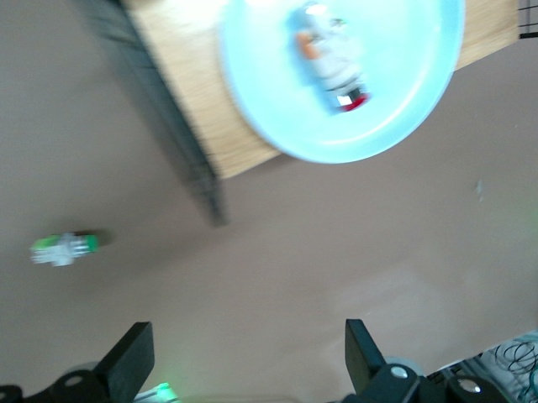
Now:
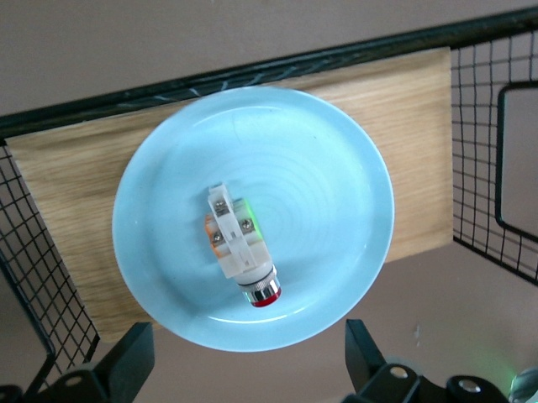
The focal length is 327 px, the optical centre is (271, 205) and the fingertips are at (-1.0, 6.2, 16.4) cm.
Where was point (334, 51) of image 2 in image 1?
out of view
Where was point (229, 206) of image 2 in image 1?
[321, 7]
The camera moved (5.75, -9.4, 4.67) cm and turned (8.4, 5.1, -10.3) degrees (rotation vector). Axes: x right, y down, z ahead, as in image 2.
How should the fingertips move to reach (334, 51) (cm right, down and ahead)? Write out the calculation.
Match in image 1: out of view, so can't triangulate
Depth by eye ≈ 15.7 cm
Right of the camera = (x − centre x) × depth ÷ focal length = (334 − 271) × 15.7 ÷ 327 = 3.0 cm
Down from the camera = (y − centre y) × depth ÷ focal length = (51 − 205) × 15.7 ÷ 327 = -7.4 cm
Offset = (right, down, depth) − fingertips = (3.0, -7.4, 15.7) − (-1.0, 6.2, 16.4) = (4.0, -13.6, -0.7) cm
If I closed now, would that point be between the fingertips? no
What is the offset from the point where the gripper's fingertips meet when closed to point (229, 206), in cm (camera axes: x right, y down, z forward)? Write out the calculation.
Match in image 1: (321, 7)
Lens distortion: small
Corrected for the turn = (321, 7) rotated by (-8.4, -5.1, 10.3) degrees = (317, 78)
Disparity in y = 78 − 206 = -128 px
Pixels from centre = 78 − 205 = -127 px
Depth = (focal length × move down − pixels from centre × move ahead) ÷ disparity = (327 × (-9.4) − (-127) × 4.67) ÷ (-128) = (-3073.8 − (-593.09)) ÷ (-128) = -2480.71 ÷ (-128) = 19.4 cm
Right of the camera = (x − centre x) × depth ÷ focal length = (229 − 271) × 19.4 ÷ 327 = -2.5 cm
Down from the camera = (y − centre y) × depth ÷ focal length = (206 − 205) × 19.4 ÷ 327 = 0.1 cm
Offset = (right, down, depth) − fingertips = (-2.5, 0.1, 19.4) − (-1.0, 6.2, 16.4) = (-1.5, -6.1, 3.0) cm
If I closed now, would that point be between the fingertips? no
